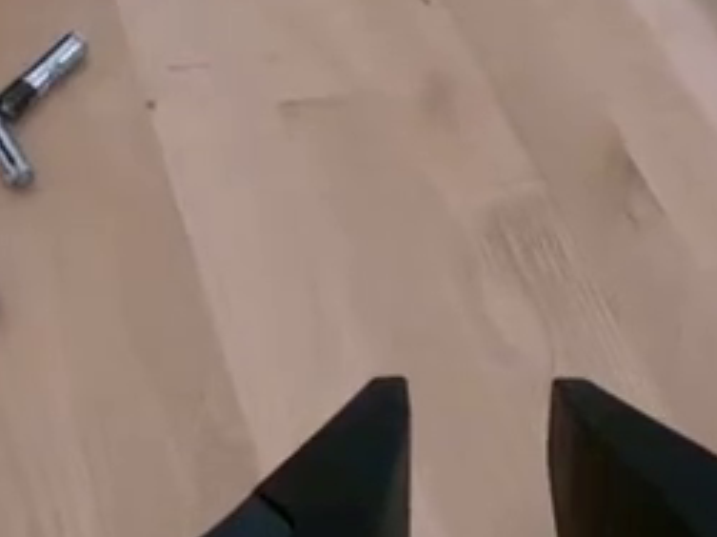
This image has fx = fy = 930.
(1) What distance is the surface at (x=61, y=281) from the camera at? Tell me briefly.
Solution: Looks like 305 mm.
(2) Looking at this photo, what's the depth of the surface at (x=81, y=495)? Answer in a sentence.
Solution: That's 269 mm.
(3) What's the distance from my viewpoint to the surface at (x=467, y=52)? Tell me briefly.
Solution: Looks like 403 mm.
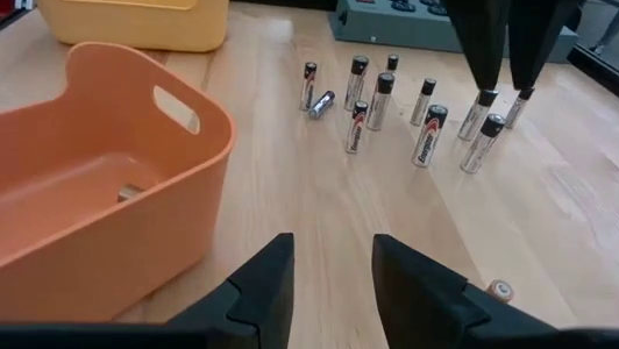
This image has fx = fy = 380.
(4) What distance is the surface at (x=22, y=209) from the camera at? Tell me briefly.
Solution: Looks like 216 mm.
(5) Looking at this photo, what's the depth of the surface at (x=377, y=139)? Answer in a sentence.
Solution: That's 331 mm.
(6) What's the distance from my viewpoint to the surface at (x=543, y=241)? Tell me briefly.
Solution: Looks like 260 mm.
